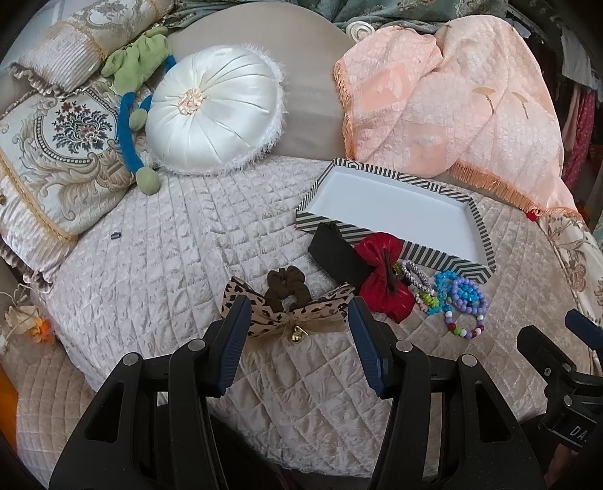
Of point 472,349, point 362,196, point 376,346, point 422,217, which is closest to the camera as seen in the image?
point 376,346

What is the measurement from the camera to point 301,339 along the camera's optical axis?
0.229 meters

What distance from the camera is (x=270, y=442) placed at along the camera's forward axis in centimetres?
16.6

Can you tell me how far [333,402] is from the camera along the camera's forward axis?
19.0 centimetres

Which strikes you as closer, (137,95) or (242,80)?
(242,80)

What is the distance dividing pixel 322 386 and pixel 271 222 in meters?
0.265

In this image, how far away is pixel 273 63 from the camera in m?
0.458

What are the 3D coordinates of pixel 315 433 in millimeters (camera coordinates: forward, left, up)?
(170, -16, -178)

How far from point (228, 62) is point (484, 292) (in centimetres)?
69.1

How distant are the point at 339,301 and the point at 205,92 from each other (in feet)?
1.739

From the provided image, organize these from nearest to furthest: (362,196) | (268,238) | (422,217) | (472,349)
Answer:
(472,349), (268,238), (422,217), (362,196)

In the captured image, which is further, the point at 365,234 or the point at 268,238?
the point at 268,238

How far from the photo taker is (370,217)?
388 mm

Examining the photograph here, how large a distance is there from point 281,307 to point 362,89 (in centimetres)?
51.7

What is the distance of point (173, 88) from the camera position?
0.429 metres

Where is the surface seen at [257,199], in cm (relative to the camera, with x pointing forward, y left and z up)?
(43.2, 7.7, 9.1)

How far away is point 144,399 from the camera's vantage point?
0.051 m

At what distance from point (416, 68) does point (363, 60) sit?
0.452 ft

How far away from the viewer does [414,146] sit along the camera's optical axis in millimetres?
489

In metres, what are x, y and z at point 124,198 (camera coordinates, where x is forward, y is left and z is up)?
(0.460, 0.442, 0.124)

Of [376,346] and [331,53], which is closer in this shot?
[376,346]

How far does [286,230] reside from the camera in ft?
1.212

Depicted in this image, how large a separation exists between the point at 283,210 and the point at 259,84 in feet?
1.023
